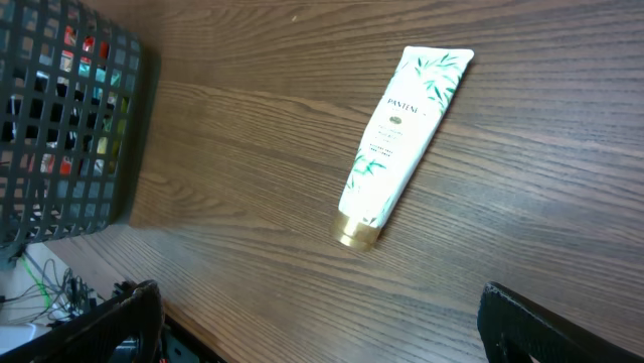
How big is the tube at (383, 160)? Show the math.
True span ≈ 21.4 cm
Opposite edges: (343, 243), (440, 48)
Span in pixels = √((440 - 343)² + (243 - 48)²) = 218 px
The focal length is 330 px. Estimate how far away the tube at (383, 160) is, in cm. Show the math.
Distance = focal length × true span / span in pixels = 330 × 21.4 / 218 = 32.4 cm
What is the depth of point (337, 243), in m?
0.373
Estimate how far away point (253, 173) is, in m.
0.447
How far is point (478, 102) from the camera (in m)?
0.308
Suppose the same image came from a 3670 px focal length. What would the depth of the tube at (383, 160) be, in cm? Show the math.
Distance = focal length × true span / span in pixels = 3670 × 21.4 / 218 = 360.3 cm
